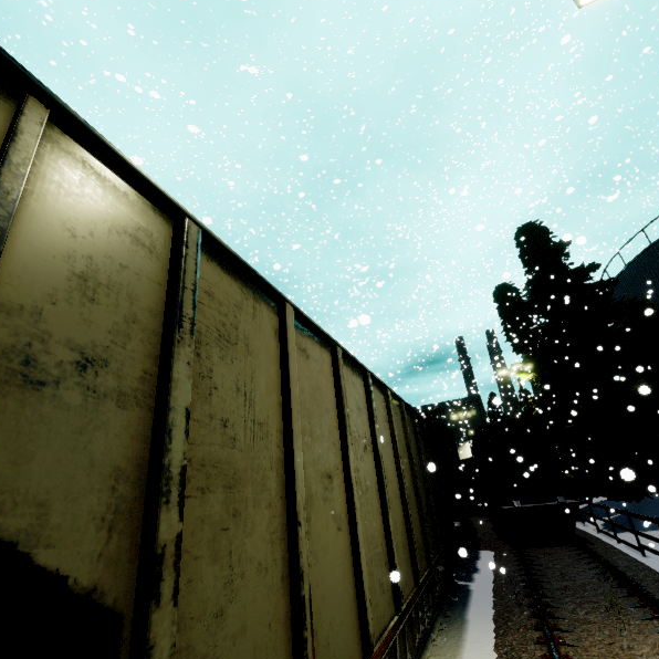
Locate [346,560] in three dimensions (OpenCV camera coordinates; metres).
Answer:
(0.16, 2.01, 3.03)

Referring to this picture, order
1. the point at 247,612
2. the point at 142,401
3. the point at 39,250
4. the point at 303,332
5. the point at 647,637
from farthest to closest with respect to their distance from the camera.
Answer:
1. the point at 647,637
2. the point at 303,332
3. the point at 247,612
4. the point at 142,401
5. the point at 39,250

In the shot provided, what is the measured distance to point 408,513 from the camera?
16.8 feet

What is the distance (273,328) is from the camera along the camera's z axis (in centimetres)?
288

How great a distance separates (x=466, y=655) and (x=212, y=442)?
23.1 feet

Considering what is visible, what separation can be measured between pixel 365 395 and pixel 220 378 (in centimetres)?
305

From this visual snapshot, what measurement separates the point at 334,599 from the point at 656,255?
2455 centimetres

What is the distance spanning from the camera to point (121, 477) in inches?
54.8

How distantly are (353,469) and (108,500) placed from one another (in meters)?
2.54

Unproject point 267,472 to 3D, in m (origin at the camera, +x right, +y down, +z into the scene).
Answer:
(-0.40, 0.93, 2.28)

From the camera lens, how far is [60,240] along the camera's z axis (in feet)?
4.67

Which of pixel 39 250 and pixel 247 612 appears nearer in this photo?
pixel 39 250

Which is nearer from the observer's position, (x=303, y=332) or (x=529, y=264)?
(x=303, y=332)

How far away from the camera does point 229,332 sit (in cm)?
230

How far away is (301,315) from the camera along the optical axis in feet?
10.8

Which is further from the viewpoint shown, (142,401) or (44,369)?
(142,401)

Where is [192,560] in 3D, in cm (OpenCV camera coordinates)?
(-61, 105, 159)

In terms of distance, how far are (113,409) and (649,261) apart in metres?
25.9

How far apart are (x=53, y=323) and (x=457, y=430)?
65.8 meters

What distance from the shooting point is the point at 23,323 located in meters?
1.23

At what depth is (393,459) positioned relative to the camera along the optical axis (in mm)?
5403

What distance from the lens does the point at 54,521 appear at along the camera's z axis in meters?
1.15

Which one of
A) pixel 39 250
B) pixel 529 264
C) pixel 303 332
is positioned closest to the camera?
pixel 39 250
